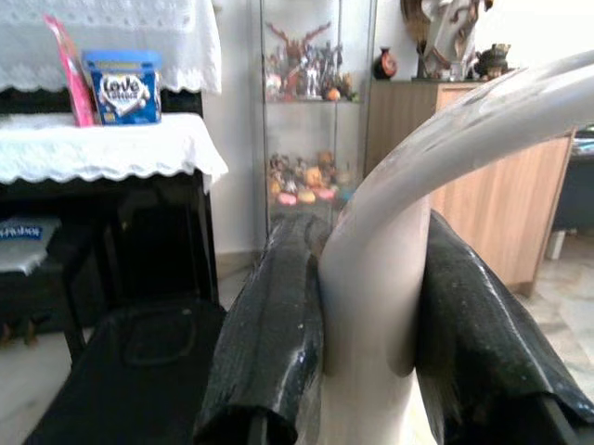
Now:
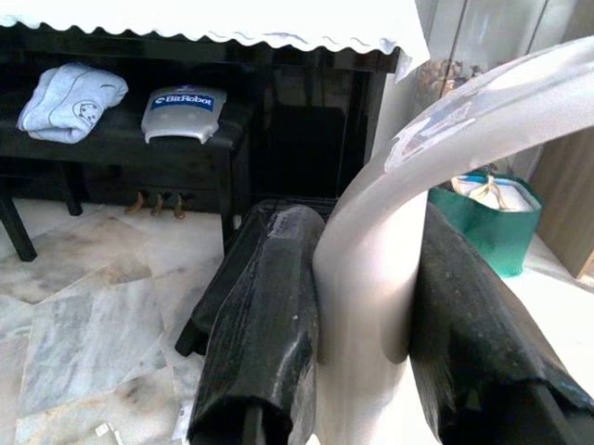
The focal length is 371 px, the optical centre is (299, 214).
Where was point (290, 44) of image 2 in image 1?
[103, 177]
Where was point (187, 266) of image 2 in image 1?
[39, 397]
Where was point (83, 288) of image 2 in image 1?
out of view
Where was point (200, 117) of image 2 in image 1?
[24, 248]
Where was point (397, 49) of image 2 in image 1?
[197, 170]
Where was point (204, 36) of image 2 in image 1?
[18, 178]
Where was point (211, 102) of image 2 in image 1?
[39, 230]
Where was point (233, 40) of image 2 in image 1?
[48, 178]
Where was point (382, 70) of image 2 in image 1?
[191, 185]
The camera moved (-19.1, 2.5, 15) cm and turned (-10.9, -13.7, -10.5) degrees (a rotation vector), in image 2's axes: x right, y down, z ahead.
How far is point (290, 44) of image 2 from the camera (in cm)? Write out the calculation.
In image 1: (103, 177)
Lens distortion: small
Without the rotation = (103, 177) rotated by (10.9, 13.7, 10.5) degrees = (215, 84)
Disparity in x = 215 - 290 = -75 px
Pixels from centre = 215 - 299 = -84 px
Depth = (focal length * move right - pixels from centre * move ahead) / disparity = (371 * (-19.1) - (-84) * 15) / (-75) = (-7086.1 - (-1260)) / (-75) = -5826.1 / (-75) = 77.7 cm
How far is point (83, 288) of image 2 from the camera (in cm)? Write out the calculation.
In image 1: out of view, so can't triangulate
Estimated depth ≈ 102.0 cm
